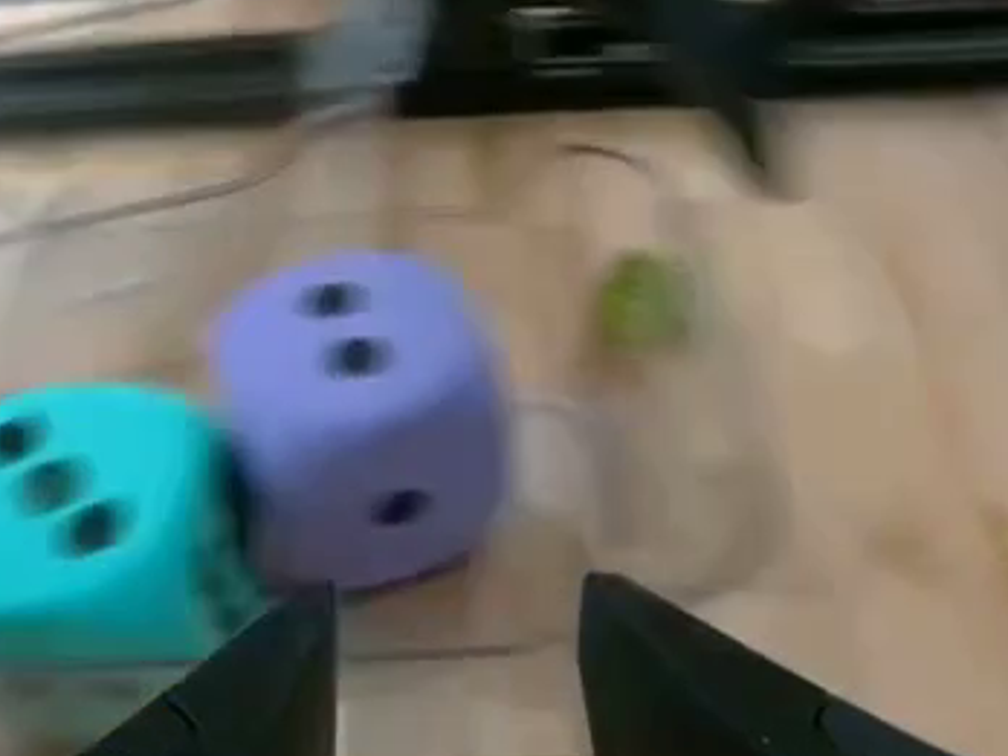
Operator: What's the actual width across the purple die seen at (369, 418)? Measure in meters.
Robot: That'd be about 0.079 meters.
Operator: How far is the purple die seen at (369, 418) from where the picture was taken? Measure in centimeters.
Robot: Close to 26.2 centimeters.
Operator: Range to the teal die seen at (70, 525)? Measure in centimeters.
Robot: Around 24.4 centimeters.
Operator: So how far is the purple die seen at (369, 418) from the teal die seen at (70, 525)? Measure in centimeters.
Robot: It's about 8.4 centimeters.
